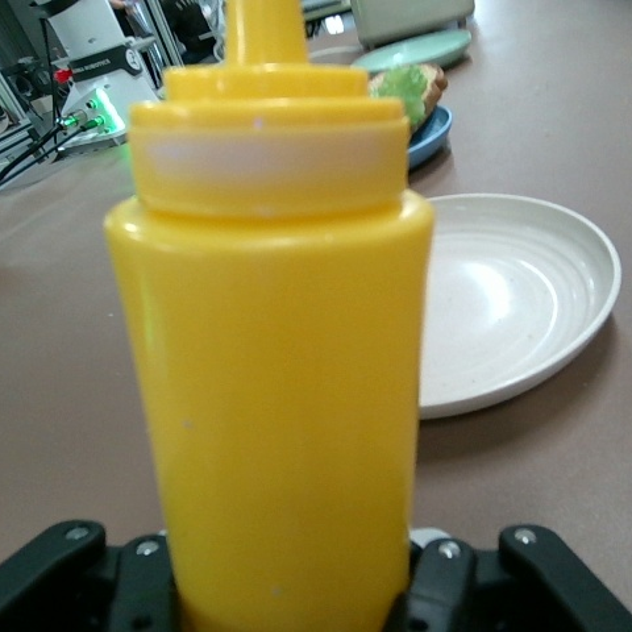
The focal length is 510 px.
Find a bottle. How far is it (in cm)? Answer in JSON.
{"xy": [269, 246], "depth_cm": 6.0}
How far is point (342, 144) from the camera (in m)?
0.06
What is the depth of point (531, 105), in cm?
54.7
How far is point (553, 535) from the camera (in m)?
0.11
